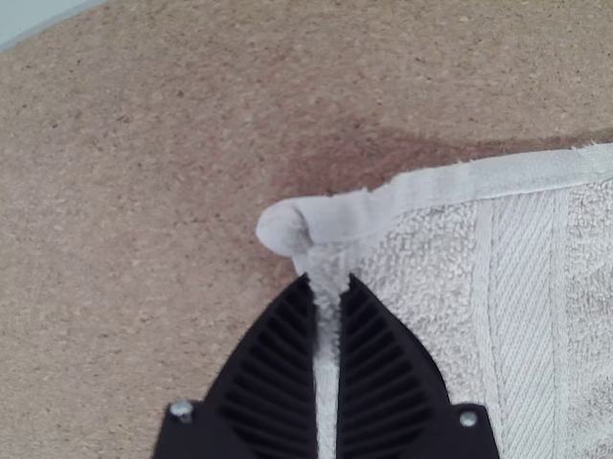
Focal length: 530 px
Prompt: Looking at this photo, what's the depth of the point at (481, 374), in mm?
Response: 131 mm.

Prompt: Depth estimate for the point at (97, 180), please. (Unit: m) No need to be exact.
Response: 0.11 m.

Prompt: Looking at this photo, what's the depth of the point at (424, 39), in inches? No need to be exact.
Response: 4 in.

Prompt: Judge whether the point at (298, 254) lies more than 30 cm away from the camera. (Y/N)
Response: N.

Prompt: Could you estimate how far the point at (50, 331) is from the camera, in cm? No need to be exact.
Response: 12 cm.

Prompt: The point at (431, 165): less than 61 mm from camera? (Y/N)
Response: N.

